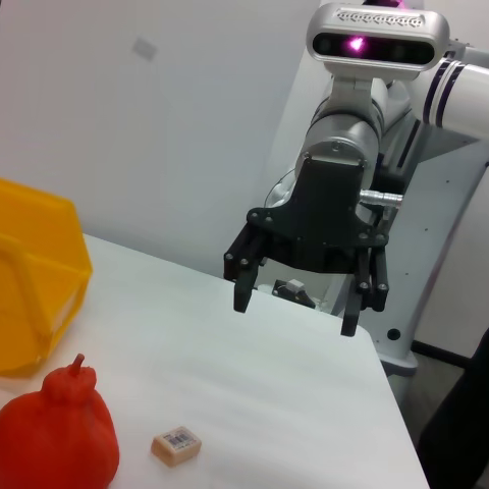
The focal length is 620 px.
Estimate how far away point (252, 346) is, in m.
0.671
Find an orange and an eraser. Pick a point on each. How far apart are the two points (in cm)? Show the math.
Orange: pixel (55, 439), depth ≈ 35.7 cm
Eraser: pixel (177, 444), depth ≈ 45.0 cm
Difference across the image ≈ 7.6 cm
Depth difference = 45.0 − 35.7 = 9.3 cm
Total distance = √(difference across the image² + depth difference²) = √(7.6² + 9.3²) = 12.0 cm
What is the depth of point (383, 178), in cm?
197.7
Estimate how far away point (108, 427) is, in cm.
38.9
